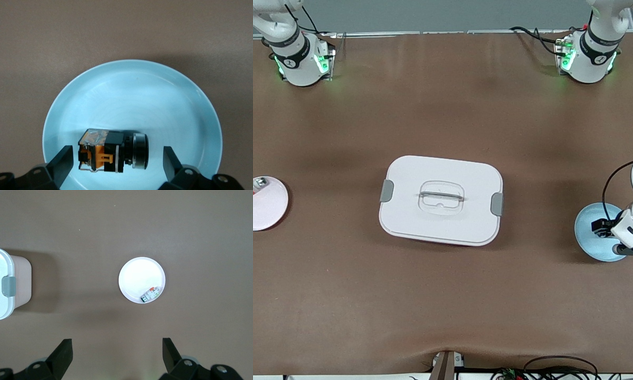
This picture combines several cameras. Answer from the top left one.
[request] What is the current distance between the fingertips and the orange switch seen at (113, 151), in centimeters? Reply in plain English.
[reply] The gap from the gripper tips to the orange switch seen at (113, 151) is around 2.6 cm.
